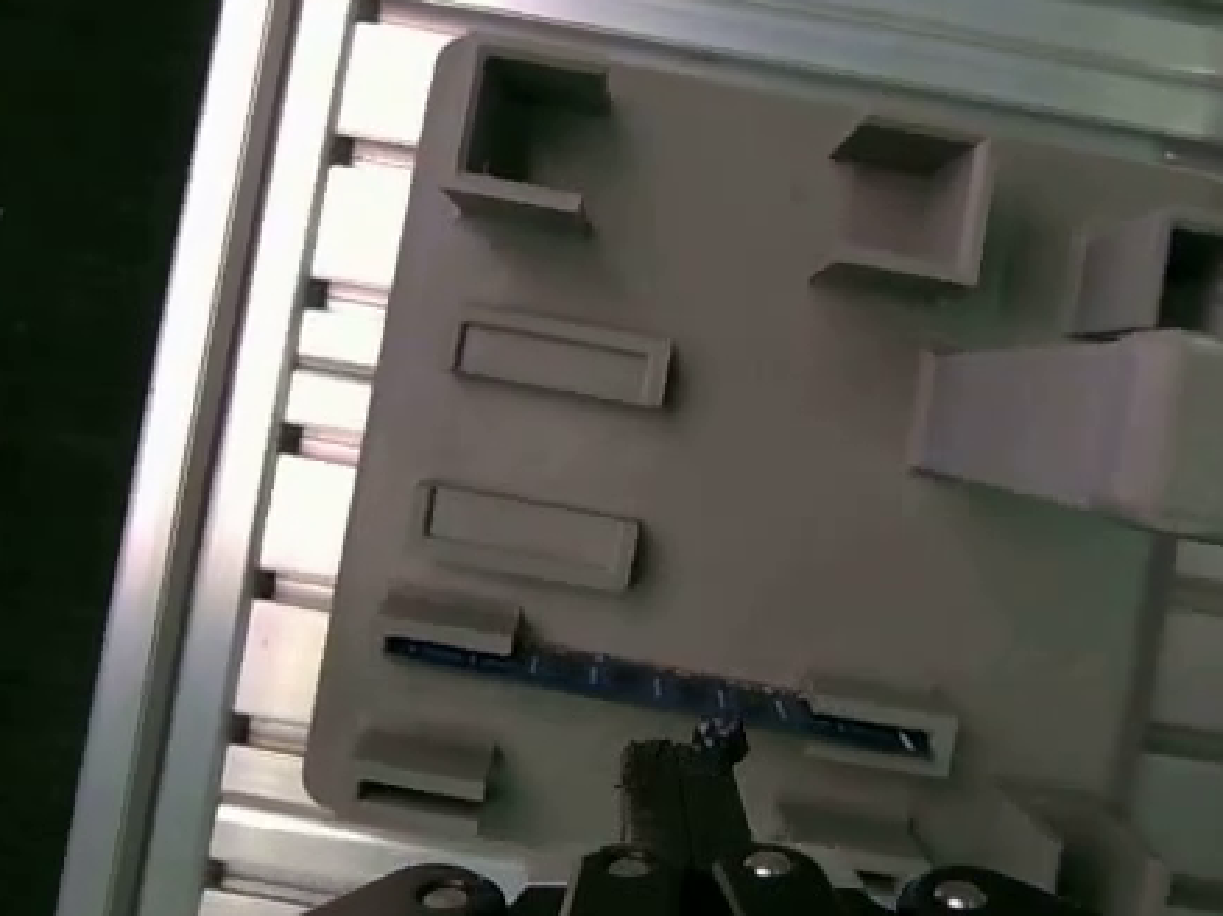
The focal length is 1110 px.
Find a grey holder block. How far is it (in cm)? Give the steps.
Pixel: (1174, 434)
Endpoints: (1108, 516), (1140, 334)
Span in the image = √((1140 - 1108)² + (516 - 334)²) = 185 px
Physical span ≈ 2.7 cm
Distance from the camera = focal length × physical span / span in the image = 1110 × 2.7 / 185 = 16.2 cm
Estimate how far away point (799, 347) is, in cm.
29.3
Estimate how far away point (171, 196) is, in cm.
112.0
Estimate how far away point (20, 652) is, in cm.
110.3
